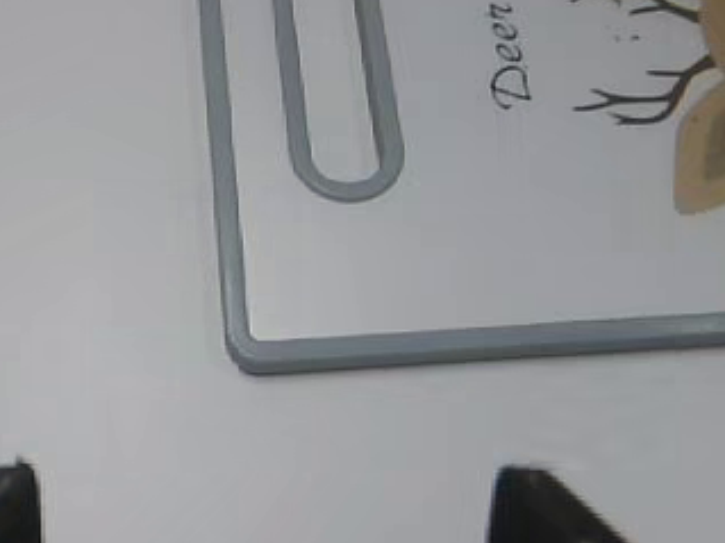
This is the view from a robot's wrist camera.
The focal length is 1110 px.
- Is the surface at column 355, row 364 at less than 0.21 meters from the camera?
- No.
- dist the surface at column 623, row 362 to the surface at column 689, row 48? In metres, please.
- 0.125 meters.
- Tell me how far into the scene the surface at column 460, row 87 sits, measured from the camera. In metres, please.
- 0.408 meters.
- What is the distance between the camera and the surface at column 253, row 450? In metres, please.
- 0.349 meters.
